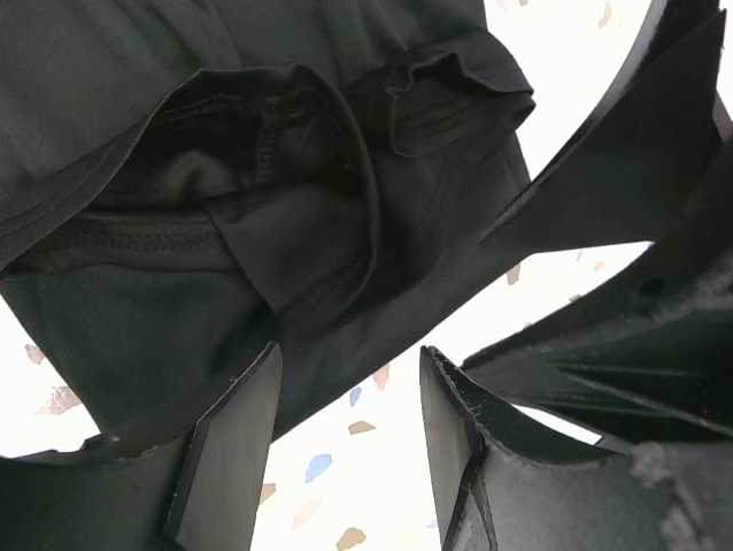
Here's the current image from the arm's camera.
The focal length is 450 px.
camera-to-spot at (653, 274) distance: 8.9 cm
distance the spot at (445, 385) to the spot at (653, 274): 4.9 cm
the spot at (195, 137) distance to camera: 16.4 cm
